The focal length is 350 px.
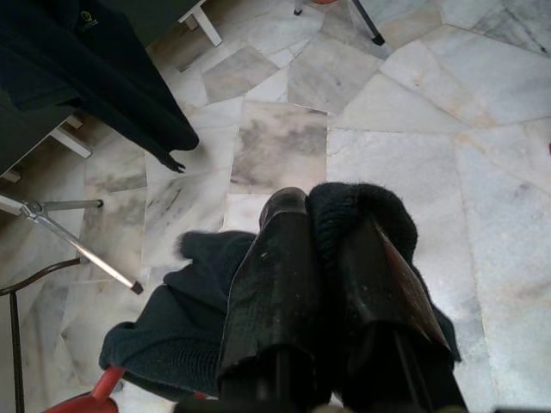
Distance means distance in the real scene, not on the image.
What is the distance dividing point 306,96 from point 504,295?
0.72m

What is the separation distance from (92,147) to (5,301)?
2.069 feet

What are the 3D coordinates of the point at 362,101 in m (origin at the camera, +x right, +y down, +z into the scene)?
(0.238, -0.283, 0.952)

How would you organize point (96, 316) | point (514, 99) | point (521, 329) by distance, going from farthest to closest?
point (96, 316) → point (514, 99) → point (521, 329)

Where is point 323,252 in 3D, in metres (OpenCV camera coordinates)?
(0.009, 0.009, 0.063)

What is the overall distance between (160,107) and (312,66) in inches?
19.12

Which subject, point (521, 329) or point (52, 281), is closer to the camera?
point (521, 329)

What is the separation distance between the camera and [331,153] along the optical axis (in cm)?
91.8

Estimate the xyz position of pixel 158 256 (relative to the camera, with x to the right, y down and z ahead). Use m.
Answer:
(-0.340, 0.156, 1.004)

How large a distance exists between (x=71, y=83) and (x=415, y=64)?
84.7 centimetres

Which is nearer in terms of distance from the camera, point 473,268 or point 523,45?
point 473,268

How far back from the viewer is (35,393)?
97.5 centimetres

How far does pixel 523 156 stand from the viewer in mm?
755

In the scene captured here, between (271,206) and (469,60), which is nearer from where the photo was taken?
(271,206)

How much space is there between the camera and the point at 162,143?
0.96 meters

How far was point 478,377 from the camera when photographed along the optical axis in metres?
0.63

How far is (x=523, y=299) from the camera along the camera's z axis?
65.2cm

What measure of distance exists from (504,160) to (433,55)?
355 millimetres

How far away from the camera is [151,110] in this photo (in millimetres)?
878

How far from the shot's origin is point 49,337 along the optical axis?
1.04 metres

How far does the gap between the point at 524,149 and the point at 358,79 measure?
0.45 meters

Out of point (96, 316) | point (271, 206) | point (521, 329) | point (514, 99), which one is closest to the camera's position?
point (271, 206)

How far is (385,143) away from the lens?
874 mm
